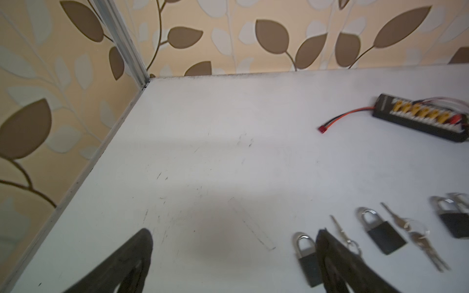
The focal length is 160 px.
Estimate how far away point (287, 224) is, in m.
0.24
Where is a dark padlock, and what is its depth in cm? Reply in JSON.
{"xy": [388, 239], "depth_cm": 20.8}
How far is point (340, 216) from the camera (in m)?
0.24
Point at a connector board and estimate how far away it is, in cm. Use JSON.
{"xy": [409, 114], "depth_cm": 32.9}
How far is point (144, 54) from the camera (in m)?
0.53
